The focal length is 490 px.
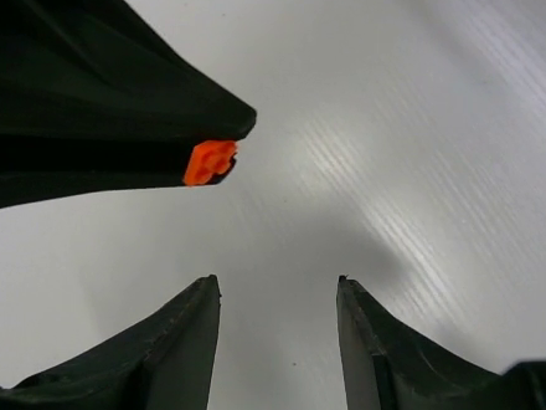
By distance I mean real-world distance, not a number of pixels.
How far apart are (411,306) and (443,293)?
2.0 centimetres

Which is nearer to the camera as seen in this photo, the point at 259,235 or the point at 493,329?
the point at 493,329

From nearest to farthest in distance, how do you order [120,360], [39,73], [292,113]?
[120,360]
[39,73]
[292,113]

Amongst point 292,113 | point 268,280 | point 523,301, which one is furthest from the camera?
point 292,113

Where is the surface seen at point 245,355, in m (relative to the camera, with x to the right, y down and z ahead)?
(-0.018, 0.099, 0.315)

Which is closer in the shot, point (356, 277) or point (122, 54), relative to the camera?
point (122, 54)

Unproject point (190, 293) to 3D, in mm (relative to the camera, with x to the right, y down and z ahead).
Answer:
(-23, 24, 134)

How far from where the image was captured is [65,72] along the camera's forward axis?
0.133 metres

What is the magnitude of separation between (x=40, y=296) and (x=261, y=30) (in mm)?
275

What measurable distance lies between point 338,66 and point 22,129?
25.2cm

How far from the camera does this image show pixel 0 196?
0.141 m

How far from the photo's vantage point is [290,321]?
30.8 centimetres

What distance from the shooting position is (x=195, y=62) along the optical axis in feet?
1.293

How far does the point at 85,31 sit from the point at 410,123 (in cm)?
21.6

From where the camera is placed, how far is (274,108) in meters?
0.353

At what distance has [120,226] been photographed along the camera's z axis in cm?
38.4

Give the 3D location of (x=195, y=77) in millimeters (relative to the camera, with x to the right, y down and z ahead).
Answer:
(-23, -38, 151)

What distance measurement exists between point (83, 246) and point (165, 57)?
0.282m

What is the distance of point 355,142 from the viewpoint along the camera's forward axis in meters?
0.321

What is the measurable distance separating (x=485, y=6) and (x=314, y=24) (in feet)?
0.382

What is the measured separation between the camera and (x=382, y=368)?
3.19 inches

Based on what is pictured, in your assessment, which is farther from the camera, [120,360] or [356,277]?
[356,277]

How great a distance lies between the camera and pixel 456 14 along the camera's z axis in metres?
0.314
